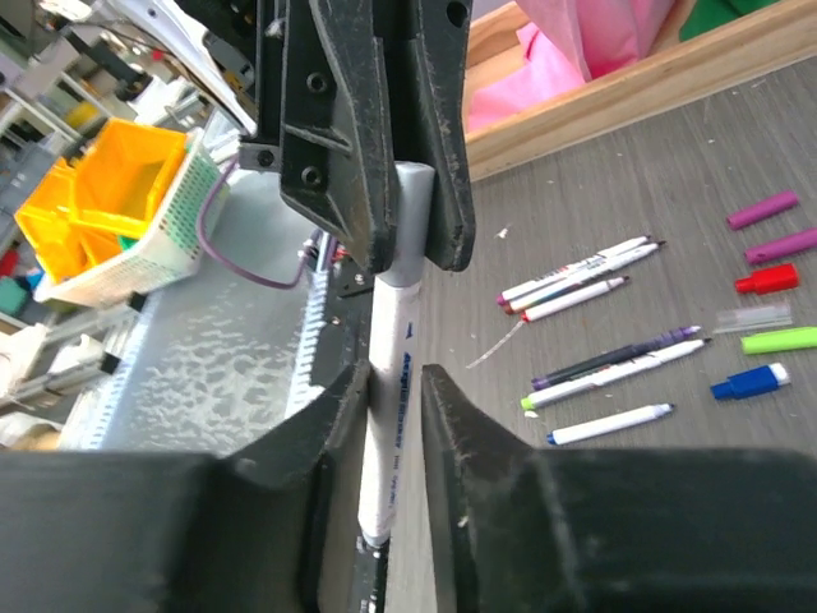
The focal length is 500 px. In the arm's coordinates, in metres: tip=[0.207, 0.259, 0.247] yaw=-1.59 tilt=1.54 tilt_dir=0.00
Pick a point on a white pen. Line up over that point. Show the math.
White pen: at (647, 414)
Where the gripper would land: (394, 372)
Error right in the picture ≈ 0.063 m
Error up in the picture ≈ 0.069 m, ignoring height (the point only appears below the landing spot because of the viewpoint)
Picture right, in the arm's axes = (cos(yaw), sin(yaw)) = (cos(-1.59), sin(-1.59)) = (-0.019, -1.000)
Picture up, in the arm's axes = (-sin(yaw), cos(yaw)) = (1.000, -0.019)
Move = error right × picture right + error up × picture up = 0.063 × (-0.019, -1.000) + 0.069 × (1.000, -0.019) = (0.068, -0.064) m
Goal = tip + move = (0.207, 0.259) + (0.068, -0.064) = (0.275, 0.195) m
Distance to move = √(0.068² + (-0.064)²) = 0.093 m
Lined up to begin with (within 0.02 m)? 0.093 ≥ 0.02, so no
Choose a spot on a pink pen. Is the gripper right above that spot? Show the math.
Pink pen: at (801, 242)
Where the gripper would land: (394, 372)
Error right in the picture ≈ 0.184 m
Error up in the picture ≈ 0.160 m
Picture right, in the arm's axes = (cos(yaw), sin(yaw)) = (cos(-1.59), sin(-1.59)) = (-0.019, -1.000)
Picture up, in the arm's axes = (-sin(yaw), cos(yaw)) = (1.000, -0.019)
Move = error right × picture right + error up × picture up = 0.184 × (-0.019, -1.000) + 0.160 × (1.000, -0.019) = (0.157, -0.187) m
Goal = tip + move = (0.207, 0.259) + (0.157, -0.187) = (0.364, 0.072) m
Distance to move = √(0.157² + (-0.187)²) = 0.244 m
Lined up (within 0.02 m)? 0.244 ≥ 0.02, so no
